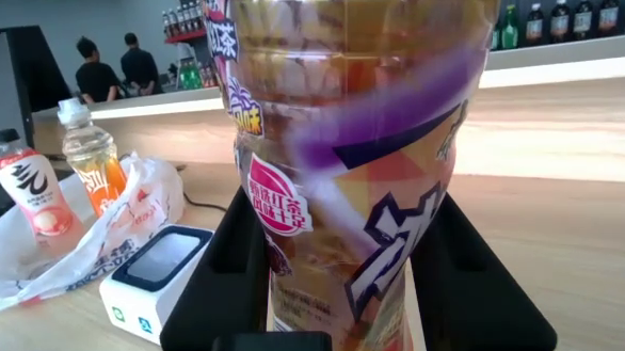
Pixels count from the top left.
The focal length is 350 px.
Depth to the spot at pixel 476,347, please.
63 millimetres.
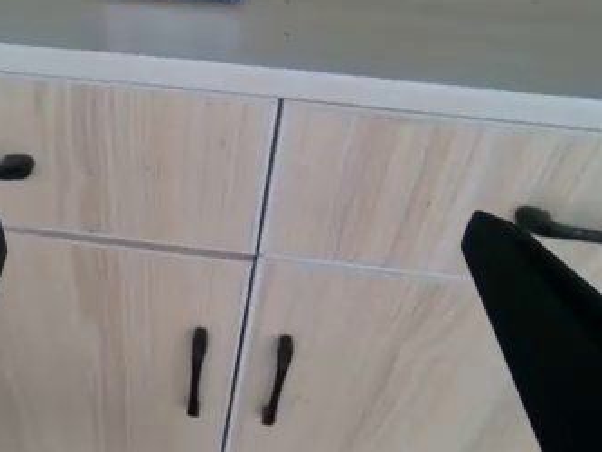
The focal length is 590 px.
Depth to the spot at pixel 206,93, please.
350 millimetres.
